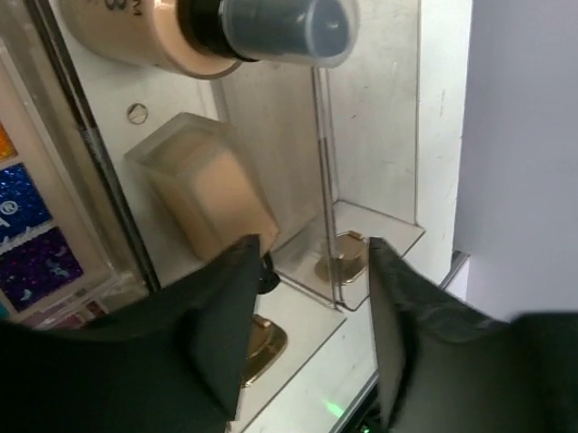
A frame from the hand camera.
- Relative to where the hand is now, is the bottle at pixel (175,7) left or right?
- Left
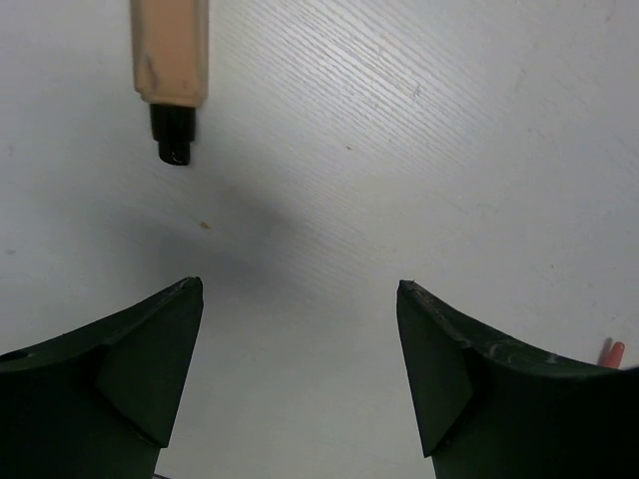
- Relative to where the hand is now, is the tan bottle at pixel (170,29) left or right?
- Left
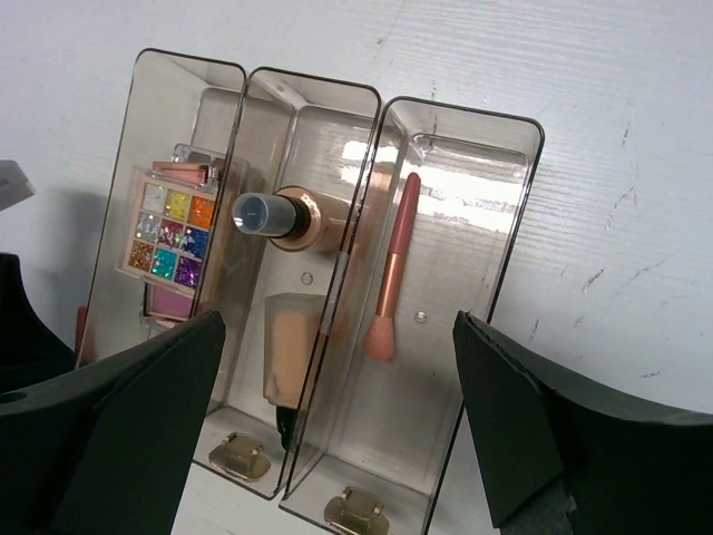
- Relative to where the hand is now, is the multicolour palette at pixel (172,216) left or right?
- Left
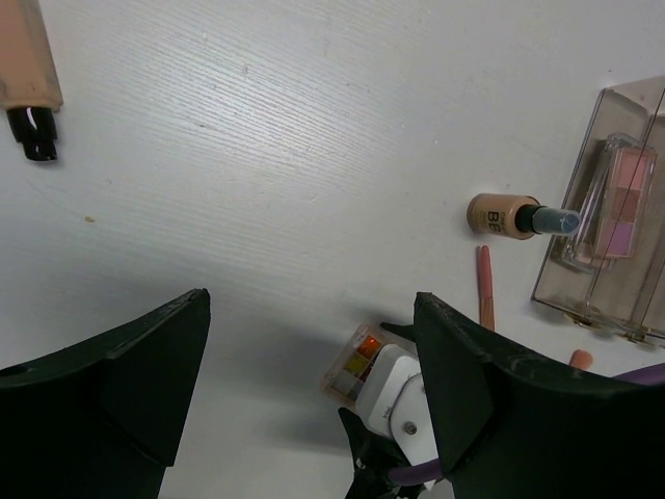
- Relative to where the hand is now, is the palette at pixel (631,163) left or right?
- Right
